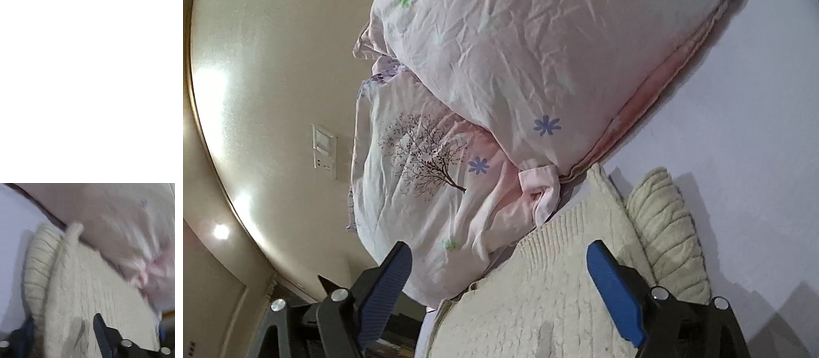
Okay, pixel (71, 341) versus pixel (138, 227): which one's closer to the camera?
Pixel (71, 341).
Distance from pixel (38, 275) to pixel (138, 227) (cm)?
23.0 centimeters.
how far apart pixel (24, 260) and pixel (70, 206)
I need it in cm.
11.9 centimeters.
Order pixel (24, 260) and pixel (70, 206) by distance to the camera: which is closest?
Pixel (24, 260).
